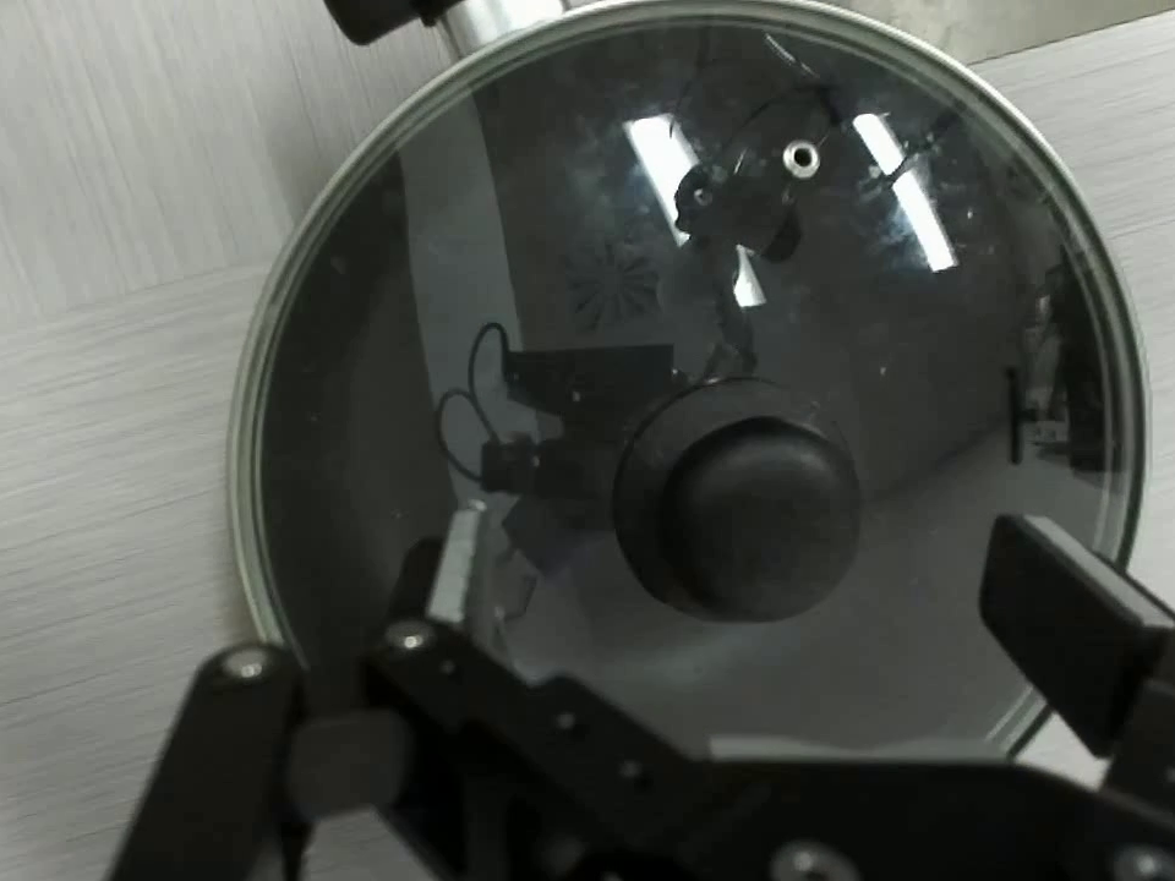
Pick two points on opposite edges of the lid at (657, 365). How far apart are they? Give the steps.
Actual size: about 24.0 cm
Endpoints: (256, 321), (1141, 420)
Apparent size = sqrt((1141 - 256)^2 + (420 - 321)^2) = 891 px
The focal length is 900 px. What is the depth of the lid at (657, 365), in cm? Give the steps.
Distance = focal length * actual size / apparent size = 900 * 24.0 / 891 = 24.2 cm
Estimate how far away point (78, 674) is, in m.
0.35
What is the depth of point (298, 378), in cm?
24.3
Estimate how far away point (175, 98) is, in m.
0.32
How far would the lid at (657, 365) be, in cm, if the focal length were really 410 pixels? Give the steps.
Distance = focal length * actual size / apparent size = 410 * 24.0 / 891 = 11.0 cm
